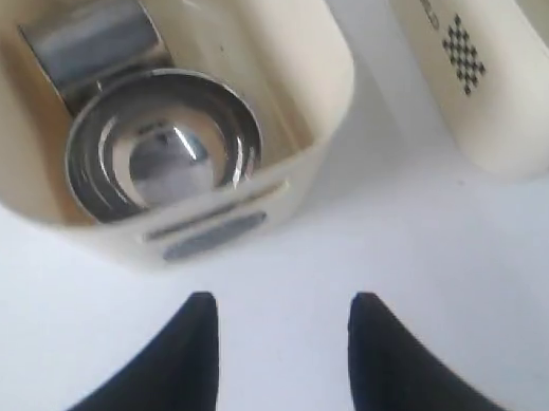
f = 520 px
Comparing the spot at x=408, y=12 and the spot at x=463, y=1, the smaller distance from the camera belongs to the spot at x=463, y=1.
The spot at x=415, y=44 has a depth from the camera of 40.3 cm.
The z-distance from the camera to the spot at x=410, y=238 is 37.9 cm.
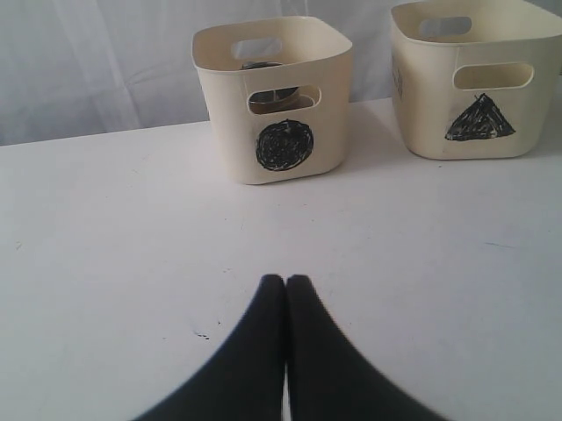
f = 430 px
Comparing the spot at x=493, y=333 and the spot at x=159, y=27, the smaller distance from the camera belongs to the spot at x=493, y=333.
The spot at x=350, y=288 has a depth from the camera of 36.5 cm.
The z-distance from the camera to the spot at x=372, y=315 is 33.9 cm.
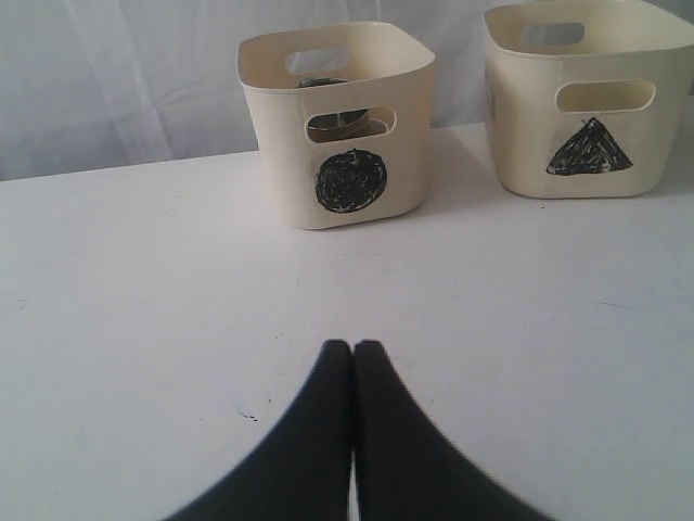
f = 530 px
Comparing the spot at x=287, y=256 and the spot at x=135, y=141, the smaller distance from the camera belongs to the spot at x=287, y=256.
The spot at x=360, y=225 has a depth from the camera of 53.0 cm.
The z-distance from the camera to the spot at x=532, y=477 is 28.5 cm.
